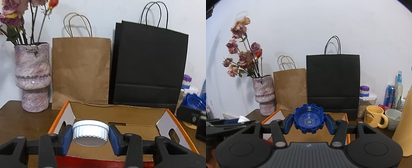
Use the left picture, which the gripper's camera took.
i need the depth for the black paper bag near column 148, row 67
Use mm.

460 mm, roughly.

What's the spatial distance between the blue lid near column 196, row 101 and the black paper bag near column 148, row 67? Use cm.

Straight line: 29.5 cm.

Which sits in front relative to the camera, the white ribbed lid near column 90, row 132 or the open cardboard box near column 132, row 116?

That would be the white ribbed lid.

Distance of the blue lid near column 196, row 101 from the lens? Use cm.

Depth: 17.6 cm.

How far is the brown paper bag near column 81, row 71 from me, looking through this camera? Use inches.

Depth: 19.3 in.

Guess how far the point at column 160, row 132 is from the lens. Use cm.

The camera is 42.3 cm from the point at column 160, row 132.

